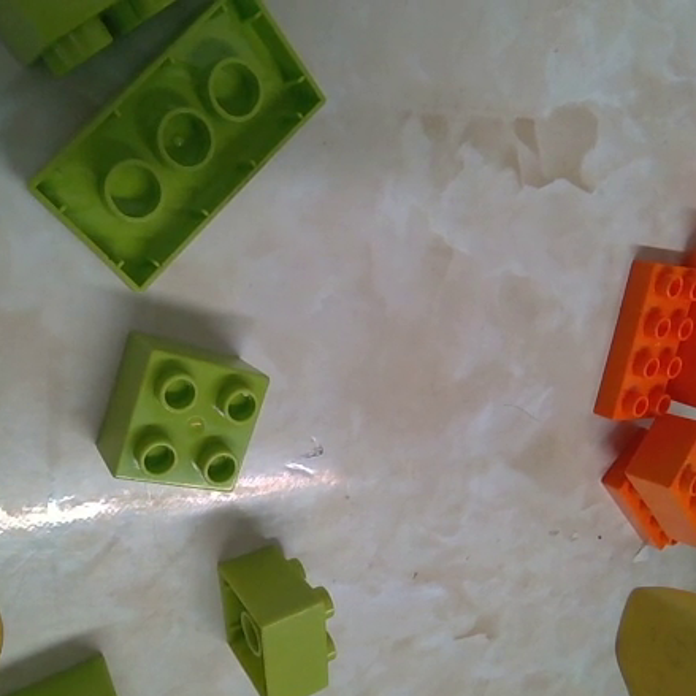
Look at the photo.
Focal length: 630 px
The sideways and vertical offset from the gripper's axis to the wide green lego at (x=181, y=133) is 3 centimeters left and 6 centimeters up.
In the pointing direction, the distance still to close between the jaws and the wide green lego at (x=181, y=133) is 8 centimeters.
